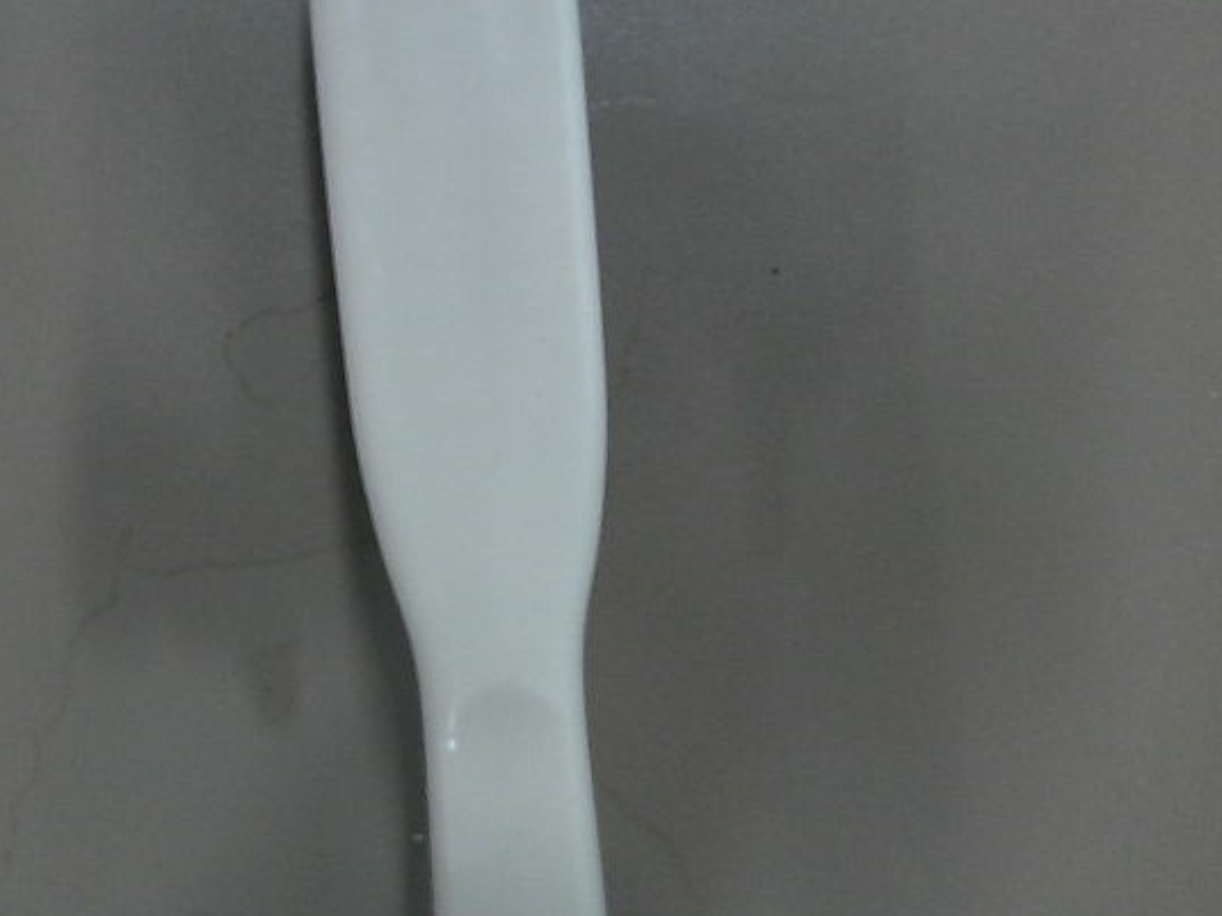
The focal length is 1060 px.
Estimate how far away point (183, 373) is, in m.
0.206
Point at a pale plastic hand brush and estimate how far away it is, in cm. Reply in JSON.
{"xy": [448, 60], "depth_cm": 16.7}
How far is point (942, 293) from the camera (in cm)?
21.1
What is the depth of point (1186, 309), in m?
0.213
